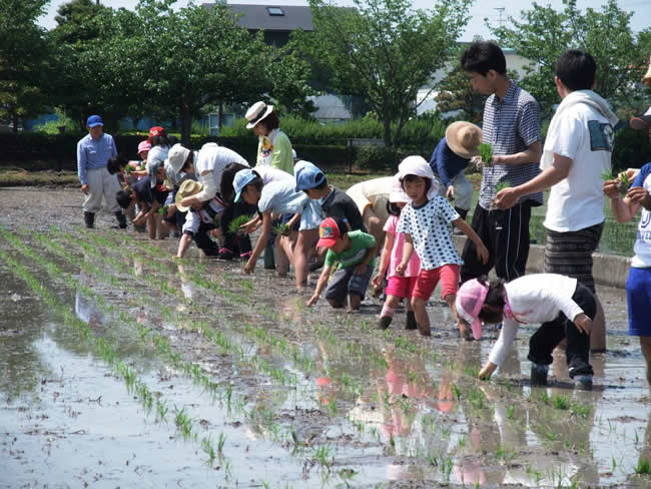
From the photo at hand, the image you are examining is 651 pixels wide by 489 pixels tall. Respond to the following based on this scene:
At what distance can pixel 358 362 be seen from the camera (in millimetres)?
10846

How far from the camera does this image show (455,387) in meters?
9.37

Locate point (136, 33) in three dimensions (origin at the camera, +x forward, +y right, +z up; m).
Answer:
(61.02, -6.86, 7.66)

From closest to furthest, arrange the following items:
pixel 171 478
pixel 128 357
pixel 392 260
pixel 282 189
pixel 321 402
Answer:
1. pixel 171 478
2. pixel 321 402
3. pixel 128 357
4. pixel 392 260
5. pixel 282 189

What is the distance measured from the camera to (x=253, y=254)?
693 inches

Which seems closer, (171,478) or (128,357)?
(171,478)

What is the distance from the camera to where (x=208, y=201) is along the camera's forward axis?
20708 millimetres

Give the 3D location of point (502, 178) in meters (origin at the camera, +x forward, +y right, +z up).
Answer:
(12.39, 1.30, 0.48)

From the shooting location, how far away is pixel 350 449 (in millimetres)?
7440

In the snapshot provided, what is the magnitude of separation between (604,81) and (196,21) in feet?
50.8

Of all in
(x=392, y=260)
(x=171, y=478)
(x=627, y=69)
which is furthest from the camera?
(x=627, y=69)

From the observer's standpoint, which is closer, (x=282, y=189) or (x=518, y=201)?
(x=518, y=201)

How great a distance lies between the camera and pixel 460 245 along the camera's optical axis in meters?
20.9

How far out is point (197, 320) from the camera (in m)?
13.5

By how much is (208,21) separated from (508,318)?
171 ft

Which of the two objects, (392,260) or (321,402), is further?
(392,260)

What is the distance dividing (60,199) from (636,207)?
102 feet

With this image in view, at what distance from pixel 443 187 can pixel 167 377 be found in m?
5.59

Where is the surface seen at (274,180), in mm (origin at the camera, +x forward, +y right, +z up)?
(17924, -540, 679)

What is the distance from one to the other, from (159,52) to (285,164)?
1595 inches

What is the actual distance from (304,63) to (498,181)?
174 feet

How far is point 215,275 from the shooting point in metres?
18.4

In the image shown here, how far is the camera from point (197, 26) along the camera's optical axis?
199 ft
